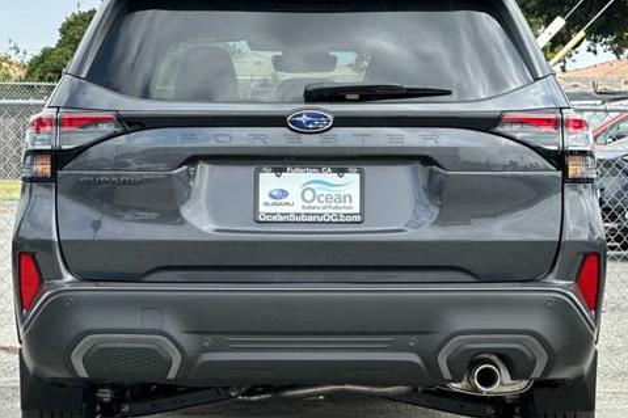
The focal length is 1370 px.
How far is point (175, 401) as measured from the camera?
4.61m

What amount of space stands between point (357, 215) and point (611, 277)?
7.64m

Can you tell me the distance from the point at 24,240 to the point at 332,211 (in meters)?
0.93

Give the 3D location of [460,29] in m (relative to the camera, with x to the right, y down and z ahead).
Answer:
(0.46, -0.56, 4.26)

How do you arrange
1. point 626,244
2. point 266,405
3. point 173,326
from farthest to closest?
1. point 626,244
2. point 266,405
3. point 173,326

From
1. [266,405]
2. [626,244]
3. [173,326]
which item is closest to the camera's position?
[173,326]

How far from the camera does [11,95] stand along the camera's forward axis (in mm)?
22964

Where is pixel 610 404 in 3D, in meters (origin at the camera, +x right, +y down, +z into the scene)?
(1.41, 0.93, 6.51)

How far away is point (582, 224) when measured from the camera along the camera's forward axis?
4126 millimetres

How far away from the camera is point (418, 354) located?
158 inches

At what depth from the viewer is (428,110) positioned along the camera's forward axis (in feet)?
13.4

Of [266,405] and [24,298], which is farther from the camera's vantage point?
[266,405]

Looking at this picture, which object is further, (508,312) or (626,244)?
(626,244)

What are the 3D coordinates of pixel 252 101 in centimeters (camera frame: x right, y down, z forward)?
(-19, -32, 412)

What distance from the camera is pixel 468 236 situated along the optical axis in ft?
13.2

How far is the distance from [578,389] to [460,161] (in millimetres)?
950

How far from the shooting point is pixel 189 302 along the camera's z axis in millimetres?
3989

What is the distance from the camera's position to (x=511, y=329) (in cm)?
402

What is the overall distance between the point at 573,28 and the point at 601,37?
7.50 ft

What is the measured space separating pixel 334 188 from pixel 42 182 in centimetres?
88

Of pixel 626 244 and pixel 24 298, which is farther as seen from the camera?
pixel 626 244

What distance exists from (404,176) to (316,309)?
48cm

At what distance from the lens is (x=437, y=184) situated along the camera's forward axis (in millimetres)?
4078
